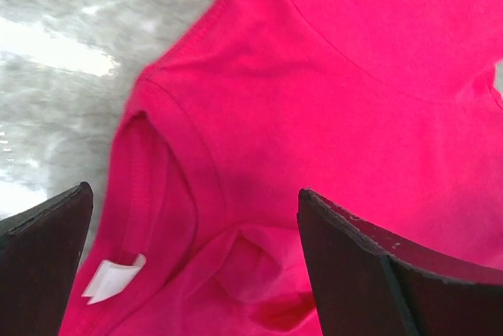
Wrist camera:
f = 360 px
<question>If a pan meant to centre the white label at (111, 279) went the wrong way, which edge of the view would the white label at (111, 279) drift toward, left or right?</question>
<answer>left</answer>
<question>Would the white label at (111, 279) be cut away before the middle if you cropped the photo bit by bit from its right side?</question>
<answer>no</answer>
